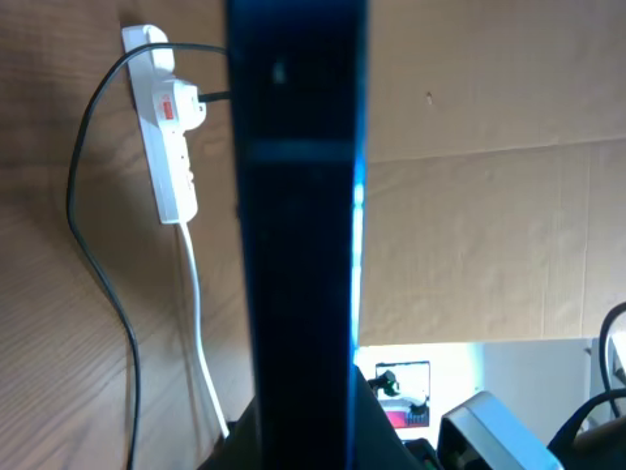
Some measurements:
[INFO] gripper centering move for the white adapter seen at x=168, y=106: 15.2 centimetres left; 0.2 centimetres up
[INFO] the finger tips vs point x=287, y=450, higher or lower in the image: higher
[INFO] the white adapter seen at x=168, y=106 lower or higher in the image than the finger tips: higher
